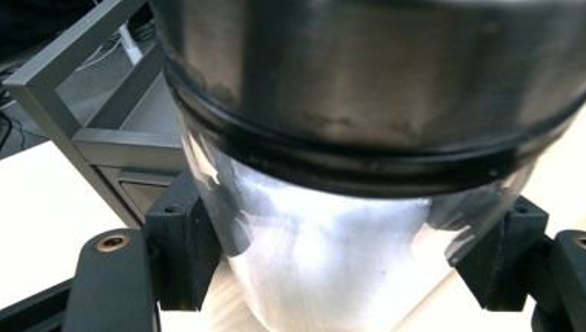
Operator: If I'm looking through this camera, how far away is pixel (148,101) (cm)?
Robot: roughly 23 cm
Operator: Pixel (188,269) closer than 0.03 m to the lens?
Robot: no
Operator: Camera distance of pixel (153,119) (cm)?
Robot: roughly 22 cm
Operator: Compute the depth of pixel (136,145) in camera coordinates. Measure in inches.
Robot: roughly 7 in
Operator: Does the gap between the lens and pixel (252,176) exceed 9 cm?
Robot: no
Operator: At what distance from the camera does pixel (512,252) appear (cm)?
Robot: roughly 7 cm
